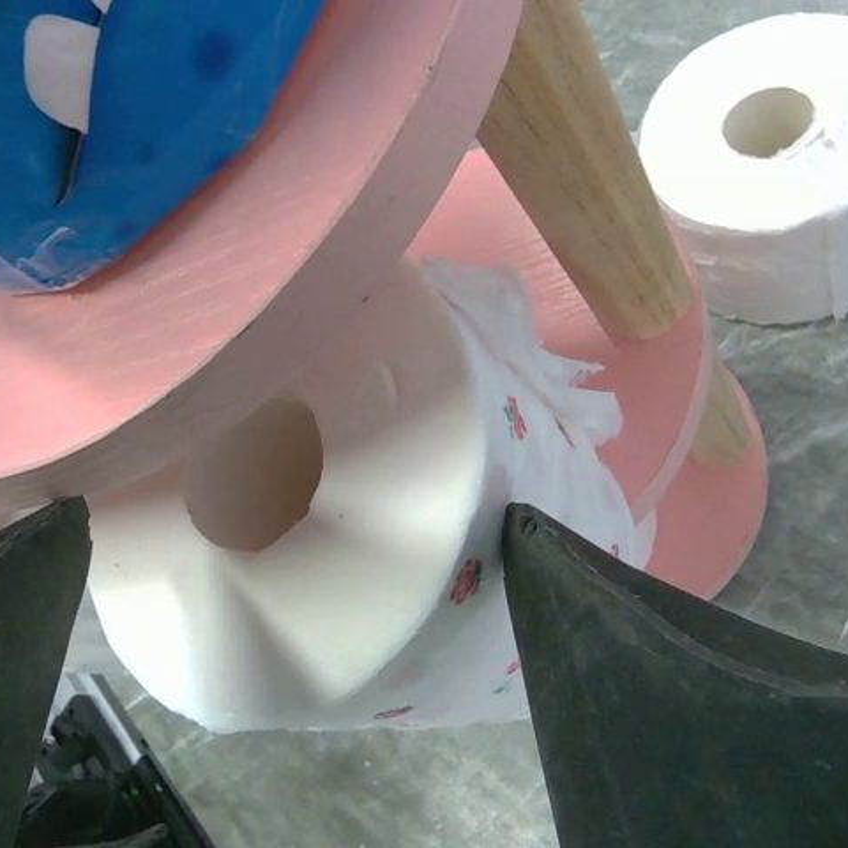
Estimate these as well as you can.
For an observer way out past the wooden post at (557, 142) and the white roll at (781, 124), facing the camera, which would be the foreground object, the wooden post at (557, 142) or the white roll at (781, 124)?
the white roll

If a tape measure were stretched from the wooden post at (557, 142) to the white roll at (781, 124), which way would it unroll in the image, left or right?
right

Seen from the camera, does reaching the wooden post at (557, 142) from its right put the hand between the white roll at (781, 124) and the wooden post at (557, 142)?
yes

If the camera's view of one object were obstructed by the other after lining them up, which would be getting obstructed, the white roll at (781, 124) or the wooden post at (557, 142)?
the white roll

